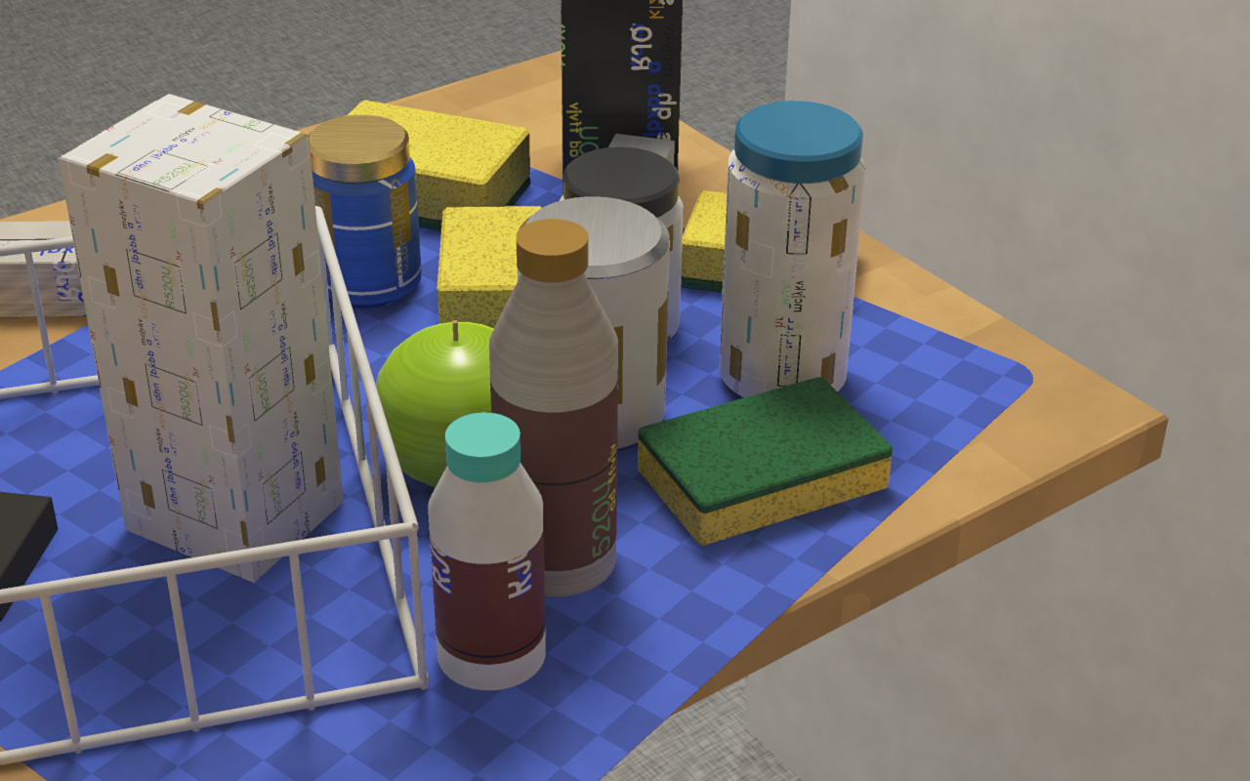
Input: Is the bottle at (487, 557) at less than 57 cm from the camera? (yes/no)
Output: no
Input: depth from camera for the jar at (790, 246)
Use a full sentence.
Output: The camera sees the jar at (790, 246) at a depth of 92.6 cm.
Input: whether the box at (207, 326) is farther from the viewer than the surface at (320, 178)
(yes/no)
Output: no
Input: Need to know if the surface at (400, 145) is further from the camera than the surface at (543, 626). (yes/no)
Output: yes
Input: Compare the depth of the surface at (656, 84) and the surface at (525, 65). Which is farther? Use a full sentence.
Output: Between the surface at (656, 84) and the surface at (525, 65), the more distant from the lens is the surface at (525, 65).
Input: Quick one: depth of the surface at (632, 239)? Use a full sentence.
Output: The distance from the camera to the surface at (632, 239) is 91.3 cm.
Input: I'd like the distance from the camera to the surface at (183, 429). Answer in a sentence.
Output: The camera's distance to the surface at (183, 429) comes out to 84.0 cm.
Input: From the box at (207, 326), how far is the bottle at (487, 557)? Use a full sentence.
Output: A straight line from the box at (207, 326) to the bottle at (487, 557) would be 15.3 cm long.
